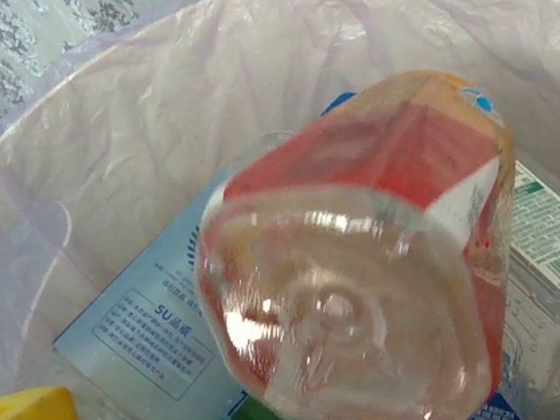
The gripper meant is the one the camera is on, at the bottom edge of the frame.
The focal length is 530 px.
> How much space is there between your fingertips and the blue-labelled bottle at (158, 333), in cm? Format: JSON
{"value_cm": 8.4}
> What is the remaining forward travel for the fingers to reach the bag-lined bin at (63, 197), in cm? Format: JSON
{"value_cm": 13.6}
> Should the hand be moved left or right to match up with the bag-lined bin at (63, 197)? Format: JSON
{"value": "left"}
